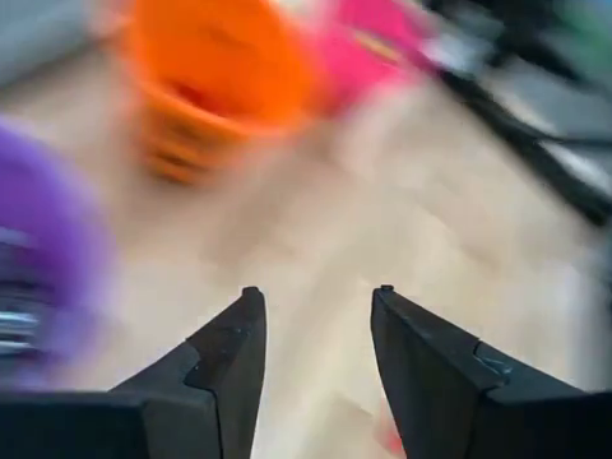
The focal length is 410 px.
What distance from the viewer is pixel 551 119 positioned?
85.3 cm

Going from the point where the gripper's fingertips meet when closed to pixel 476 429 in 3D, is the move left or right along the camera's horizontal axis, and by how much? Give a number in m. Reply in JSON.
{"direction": "right", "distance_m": 0.021}

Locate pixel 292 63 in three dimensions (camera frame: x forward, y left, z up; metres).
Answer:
(0.376, 0.013, 0.151)

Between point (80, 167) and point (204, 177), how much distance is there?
0.109 meters

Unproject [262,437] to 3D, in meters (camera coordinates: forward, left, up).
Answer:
(0.336, 0.037, -0.172)

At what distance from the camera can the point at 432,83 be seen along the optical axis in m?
0.708

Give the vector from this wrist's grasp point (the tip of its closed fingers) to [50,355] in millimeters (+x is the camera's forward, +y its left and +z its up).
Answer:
(156, 176, -64)

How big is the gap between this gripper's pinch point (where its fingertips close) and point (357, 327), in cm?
33.1

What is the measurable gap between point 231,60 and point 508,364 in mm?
398

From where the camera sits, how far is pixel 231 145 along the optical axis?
31.3 cm

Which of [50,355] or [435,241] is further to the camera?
[435,241]

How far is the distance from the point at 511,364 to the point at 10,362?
0.301 m

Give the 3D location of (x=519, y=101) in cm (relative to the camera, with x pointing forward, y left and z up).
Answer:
(81.3, -40.8, 24.6)

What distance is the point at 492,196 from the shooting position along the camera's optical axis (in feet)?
2.128

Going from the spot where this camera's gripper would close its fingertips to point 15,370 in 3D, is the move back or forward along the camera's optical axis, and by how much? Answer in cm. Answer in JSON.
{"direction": "forward", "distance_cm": 14.8}

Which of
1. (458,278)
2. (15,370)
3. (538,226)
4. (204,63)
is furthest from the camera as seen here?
(538,226)

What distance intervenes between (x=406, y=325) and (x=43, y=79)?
42.2 centimetres

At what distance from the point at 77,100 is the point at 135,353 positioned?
0.245m

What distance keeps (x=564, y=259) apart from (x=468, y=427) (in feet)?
2.362

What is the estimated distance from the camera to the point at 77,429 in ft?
0.114

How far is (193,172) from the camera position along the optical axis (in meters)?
0.363

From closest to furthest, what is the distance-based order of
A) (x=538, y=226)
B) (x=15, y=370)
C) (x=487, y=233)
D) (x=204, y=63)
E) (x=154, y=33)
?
(x=15, y=370), (x=154, y=33), (x=204, y=63), (x=487, y=233), (x=538, y=226)

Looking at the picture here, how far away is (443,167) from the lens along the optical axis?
0.619 meters

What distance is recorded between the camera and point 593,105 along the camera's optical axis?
933 mm

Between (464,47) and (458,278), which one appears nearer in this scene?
(458,278)

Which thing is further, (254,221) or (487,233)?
(487,233)

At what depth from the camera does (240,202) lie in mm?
423
